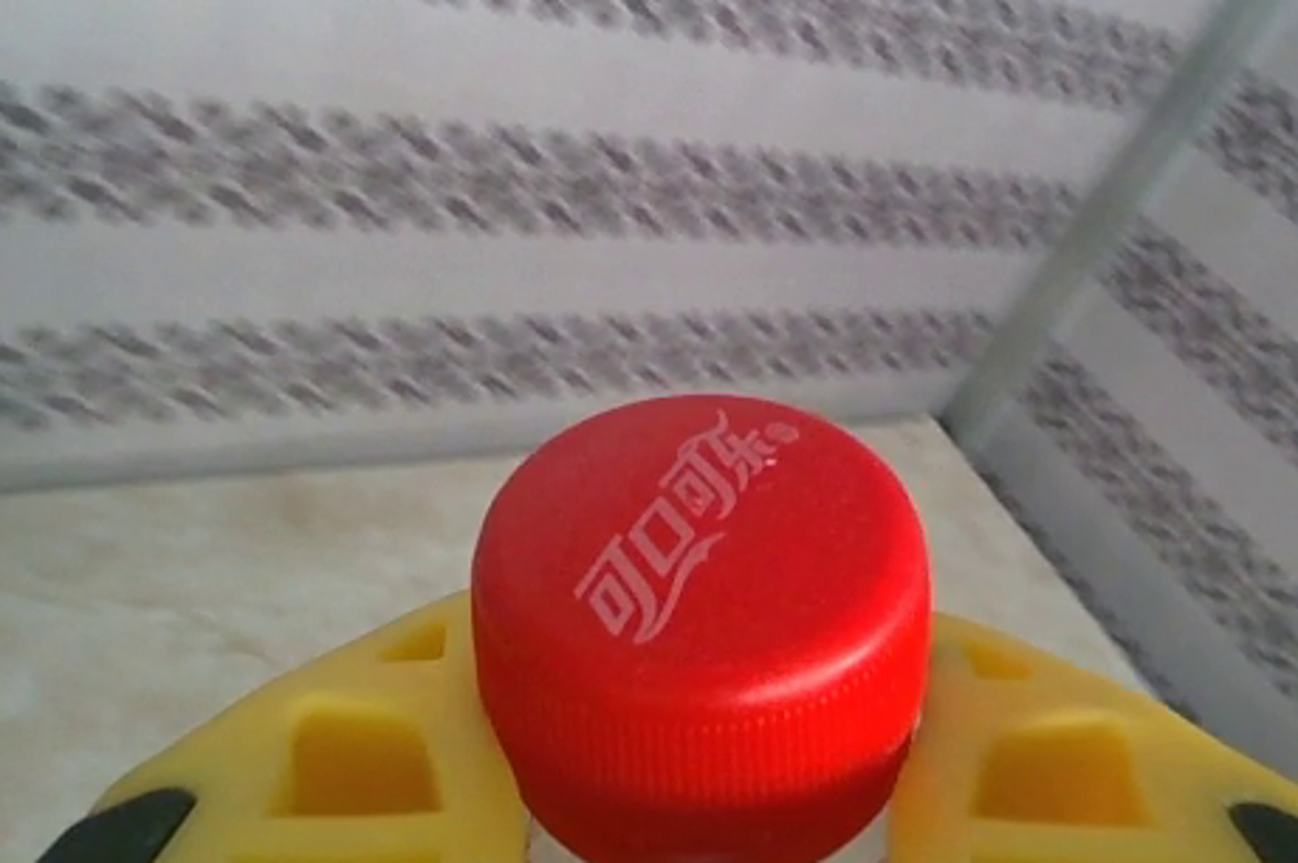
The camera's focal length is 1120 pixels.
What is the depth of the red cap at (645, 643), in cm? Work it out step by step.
Actual size ≈ 2.8 cm
Edge pixels: (475, 643), (926, 643)
Apparent size = 926 - 475 = 451 px
Depth = focal length * actual size / apparent size = 1120 * 2.8 / 451 = 7.0 cm
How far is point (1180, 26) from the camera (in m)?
0.805
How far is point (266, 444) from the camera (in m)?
0.648
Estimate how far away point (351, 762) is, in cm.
6.9
